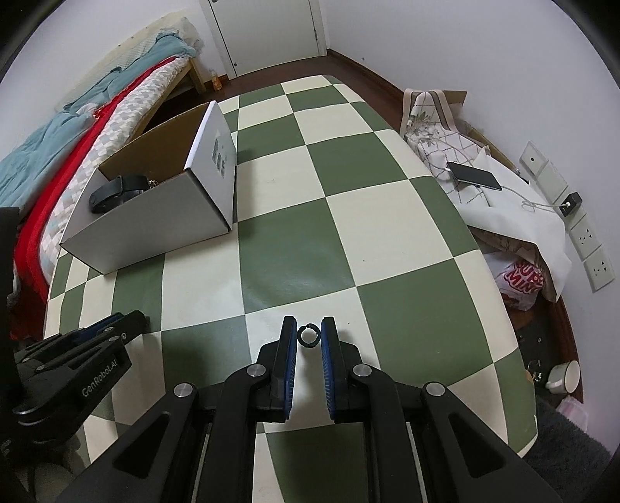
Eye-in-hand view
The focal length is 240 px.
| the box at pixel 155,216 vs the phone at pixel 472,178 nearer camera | The box. |
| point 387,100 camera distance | 103.1cm. |
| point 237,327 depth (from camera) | 14.9cm. |
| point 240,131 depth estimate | 26.1cm. |
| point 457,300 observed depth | 13.3cm. |
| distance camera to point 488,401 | 9.8cm. |
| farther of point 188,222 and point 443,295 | Point 188,222. |
